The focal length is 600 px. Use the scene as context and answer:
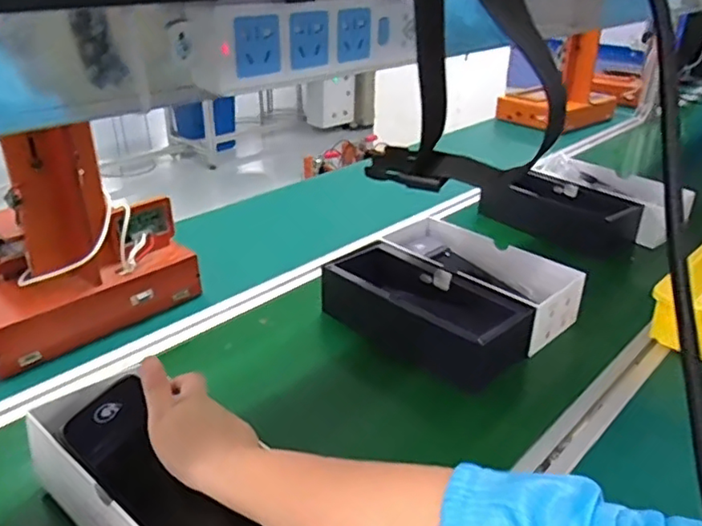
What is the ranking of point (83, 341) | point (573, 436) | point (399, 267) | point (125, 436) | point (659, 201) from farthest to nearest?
point (659, 201) > point (399, 267) > point (83, 341) > point (573, 436) > point (125, 436)

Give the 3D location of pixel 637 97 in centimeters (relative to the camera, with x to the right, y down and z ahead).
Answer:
(82.1, -47.5, 172.8)

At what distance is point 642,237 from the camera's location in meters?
0.987

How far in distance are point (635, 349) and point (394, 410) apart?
1.022 ft

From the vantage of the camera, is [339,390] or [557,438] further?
[339,390]

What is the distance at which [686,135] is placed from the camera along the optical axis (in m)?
1.794

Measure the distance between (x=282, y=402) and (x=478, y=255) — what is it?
33.6 centimetres

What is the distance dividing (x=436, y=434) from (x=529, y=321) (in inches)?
7.35

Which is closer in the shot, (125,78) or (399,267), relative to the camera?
(125,78)

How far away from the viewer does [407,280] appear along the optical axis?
80.7 cm

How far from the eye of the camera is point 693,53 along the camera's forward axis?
183.6cm

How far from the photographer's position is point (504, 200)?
1.049 m

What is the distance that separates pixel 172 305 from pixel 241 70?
0.505 metres

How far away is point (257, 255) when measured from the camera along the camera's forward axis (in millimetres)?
1330

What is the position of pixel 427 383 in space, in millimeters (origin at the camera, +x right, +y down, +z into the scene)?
(95, 151, 752)

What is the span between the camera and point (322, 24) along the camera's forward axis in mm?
395

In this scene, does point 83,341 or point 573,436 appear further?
point 83,341

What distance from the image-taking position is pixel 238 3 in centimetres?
34.1

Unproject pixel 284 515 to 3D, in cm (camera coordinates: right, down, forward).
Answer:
(-4.3, 16.3, 38.7)

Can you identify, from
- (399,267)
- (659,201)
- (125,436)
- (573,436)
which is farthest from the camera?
(659,201)

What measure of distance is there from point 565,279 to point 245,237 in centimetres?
74.5

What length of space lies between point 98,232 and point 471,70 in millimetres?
1244

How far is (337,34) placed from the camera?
40.8 cm
